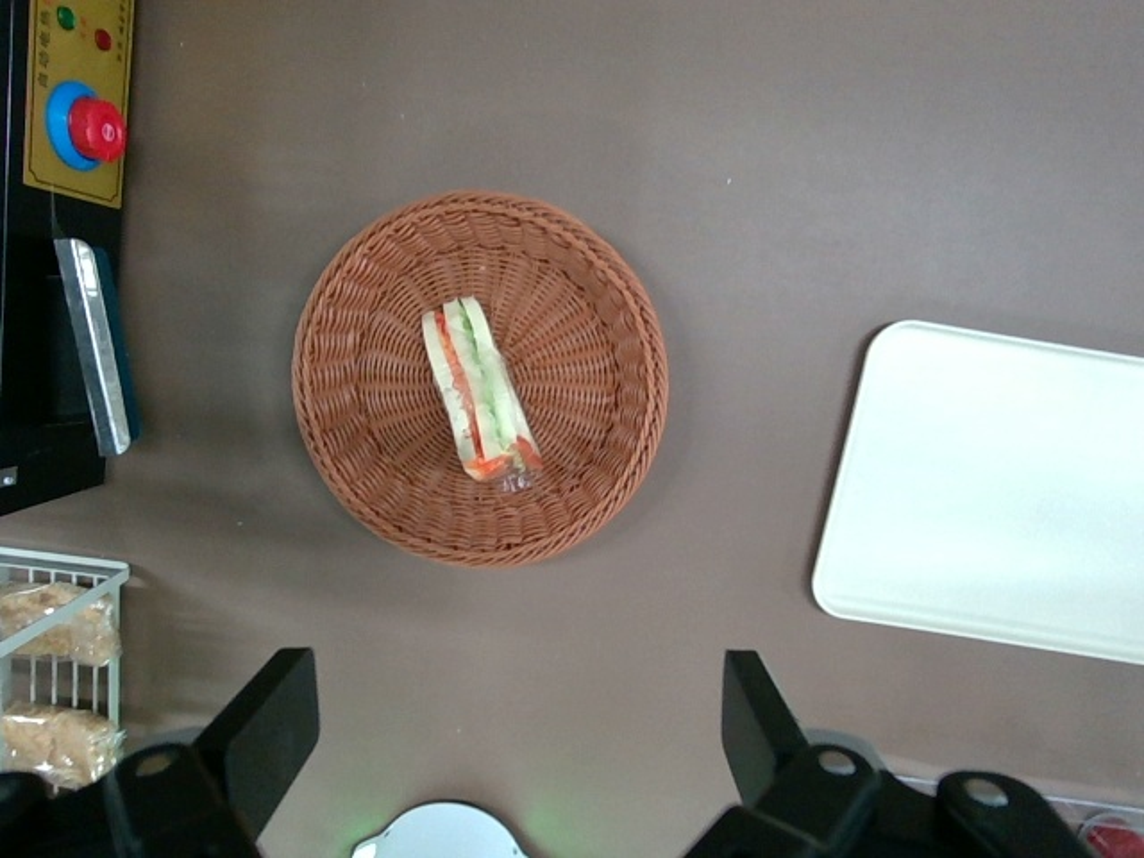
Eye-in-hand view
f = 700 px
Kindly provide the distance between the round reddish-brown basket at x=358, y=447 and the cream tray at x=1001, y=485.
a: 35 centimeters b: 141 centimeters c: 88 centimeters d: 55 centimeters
d: 55 centimeters
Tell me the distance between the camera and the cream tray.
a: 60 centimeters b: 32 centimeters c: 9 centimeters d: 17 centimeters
a: 60 centimeters
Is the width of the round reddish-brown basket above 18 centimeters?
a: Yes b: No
a: Yes
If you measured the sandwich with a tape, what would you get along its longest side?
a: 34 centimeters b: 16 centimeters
b: 16 centimeters
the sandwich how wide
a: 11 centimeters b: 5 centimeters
b: 5 centimeters
